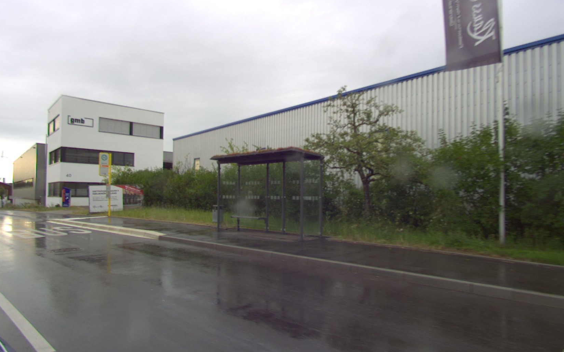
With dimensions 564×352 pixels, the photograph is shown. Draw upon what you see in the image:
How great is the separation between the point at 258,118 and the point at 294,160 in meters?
10.4

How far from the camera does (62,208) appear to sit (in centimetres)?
3372

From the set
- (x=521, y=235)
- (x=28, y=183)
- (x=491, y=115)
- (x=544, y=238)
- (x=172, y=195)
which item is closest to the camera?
(x=544, y=238)

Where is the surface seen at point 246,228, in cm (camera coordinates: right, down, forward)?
(-137, 194, 1288)

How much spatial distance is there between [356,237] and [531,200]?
4.44 m

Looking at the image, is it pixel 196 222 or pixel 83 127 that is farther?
pixel 83 127

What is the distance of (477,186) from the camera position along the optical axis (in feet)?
25.9

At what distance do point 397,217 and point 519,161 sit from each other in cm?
444

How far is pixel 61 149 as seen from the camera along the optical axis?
36.6 meters

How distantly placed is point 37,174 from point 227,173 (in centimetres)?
3999

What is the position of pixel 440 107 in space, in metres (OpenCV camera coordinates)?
(5.86, -2.46, 12.74)

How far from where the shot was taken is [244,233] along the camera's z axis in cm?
1148

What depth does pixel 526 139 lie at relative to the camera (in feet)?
24.7

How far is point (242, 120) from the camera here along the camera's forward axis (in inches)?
860

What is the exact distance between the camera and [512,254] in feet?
22.4

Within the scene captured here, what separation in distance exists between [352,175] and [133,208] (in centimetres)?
1606

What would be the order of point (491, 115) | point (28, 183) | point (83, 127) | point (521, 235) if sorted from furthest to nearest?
1. point (28, 183)
2. point (83, 127)
3. point (491, 115)
4. point (521, 235)

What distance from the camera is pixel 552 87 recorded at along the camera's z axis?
10440 millimetres

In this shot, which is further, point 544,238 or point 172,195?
point 172,195

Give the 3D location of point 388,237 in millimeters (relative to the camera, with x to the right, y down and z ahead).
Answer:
(2910, 1648, 9348)

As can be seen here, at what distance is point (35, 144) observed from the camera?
45651 millimetres

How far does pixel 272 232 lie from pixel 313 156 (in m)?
3.07

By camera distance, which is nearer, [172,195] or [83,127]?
[172,195]
